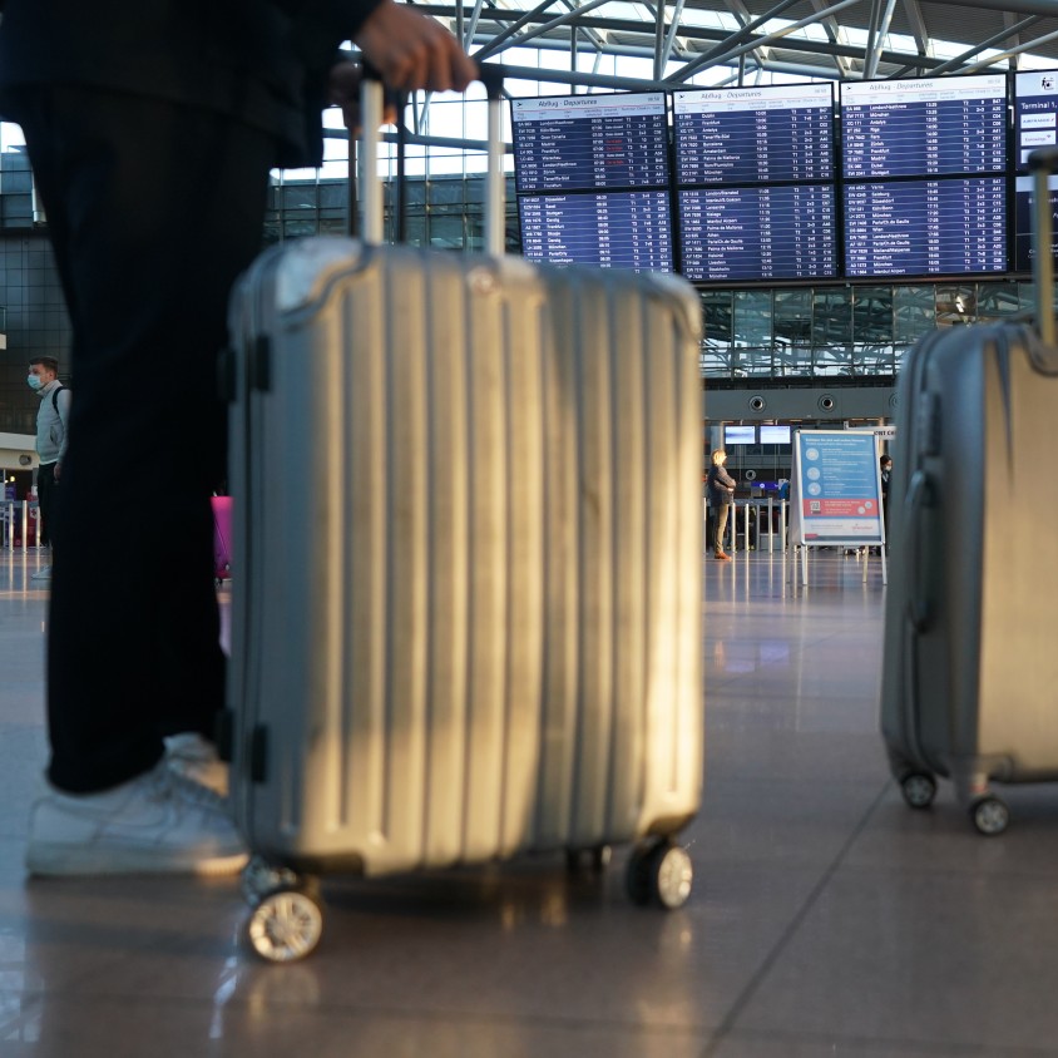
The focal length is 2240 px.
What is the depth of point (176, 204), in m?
2.37
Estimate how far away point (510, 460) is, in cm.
206.4
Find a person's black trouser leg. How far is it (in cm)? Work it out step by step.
Position in the image: (138, 411)
Endpoints: (129, 777), (148, 103)
Size in pixels = √((148 − 129)² + (777 − 103)²) = 674 px
Actual size ≈ 71.1 cm
Depth = focal length × actual size / size in pixels = 2240 × 71.1 / 674 = 236.3 cm
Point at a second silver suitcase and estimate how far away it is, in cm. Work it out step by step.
Position in the image: (459, 569)
Endpoints: (453, 864), (471, 261)
Size in pixels = √((471 − 453)² + (864 − 261)²) = 603 px
Actual size ≈ 55.1 cm
Depth = focal length × actual size / size in pixels = 2240 × 55.1 / 603 = 204.7 cm
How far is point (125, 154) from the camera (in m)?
2.34
